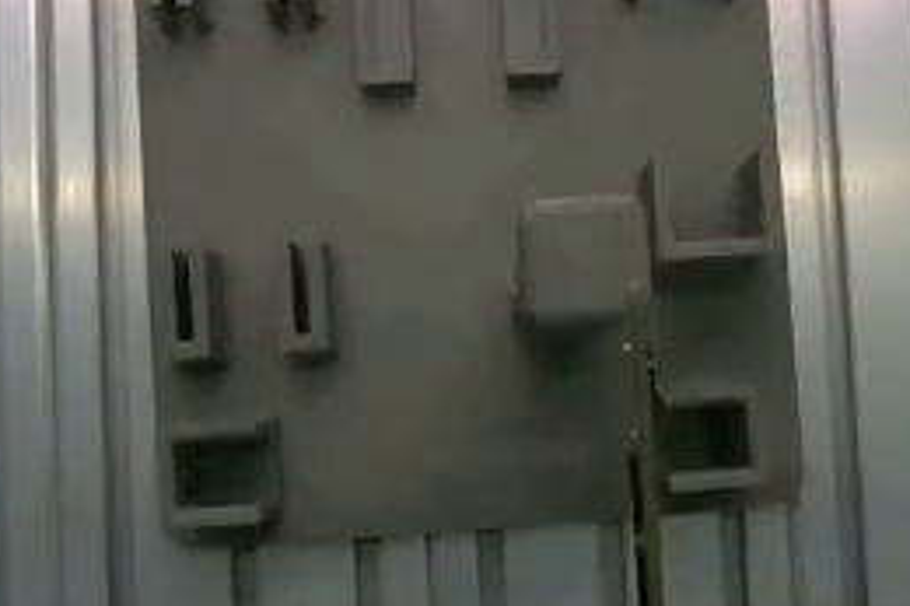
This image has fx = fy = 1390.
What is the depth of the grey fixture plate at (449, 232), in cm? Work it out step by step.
Real size ≈ 20.2 cm
Edges: (146, 229), (778, 188)
Size in pixels = √((778 − 146)² + (229 − 188)²) = 633 px
Depth = focal length × real size / size in pixels = 1390 × 20.2 / 633 = 44.4 cm
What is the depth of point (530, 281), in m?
0.315
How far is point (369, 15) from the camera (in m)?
0.445
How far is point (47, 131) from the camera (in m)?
0.457
